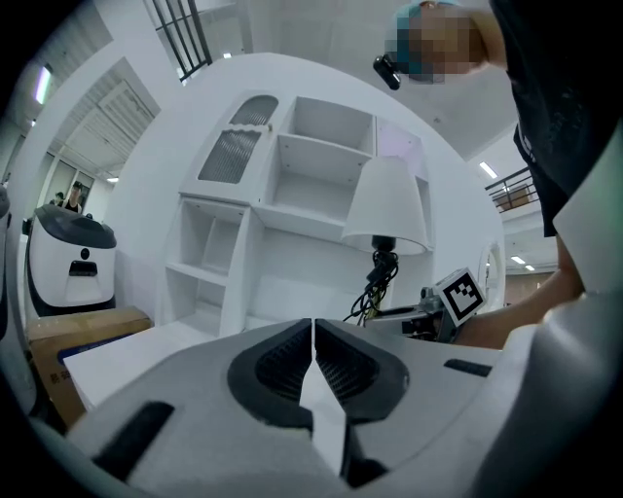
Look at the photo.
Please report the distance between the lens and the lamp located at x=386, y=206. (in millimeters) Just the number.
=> 208
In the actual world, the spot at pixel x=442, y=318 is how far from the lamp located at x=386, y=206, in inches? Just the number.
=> 7.5
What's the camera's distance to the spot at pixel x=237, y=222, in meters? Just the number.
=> 0.616
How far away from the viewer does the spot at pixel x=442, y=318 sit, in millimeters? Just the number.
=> 160
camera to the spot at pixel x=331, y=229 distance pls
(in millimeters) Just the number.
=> 507
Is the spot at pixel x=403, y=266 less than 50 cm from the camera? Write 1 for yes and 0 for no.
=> 0
